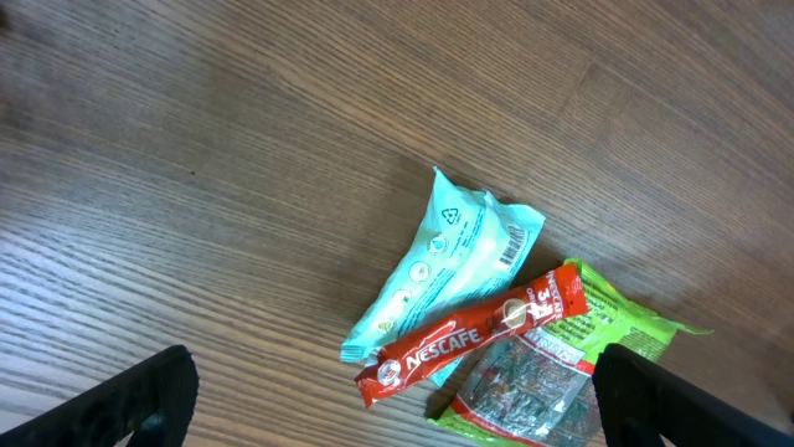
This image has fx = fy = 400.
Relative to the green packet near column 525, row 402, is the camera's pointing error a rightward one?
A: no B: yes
A
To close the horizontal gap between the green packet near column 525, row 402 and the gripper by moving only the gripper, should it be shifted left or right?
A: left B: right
B
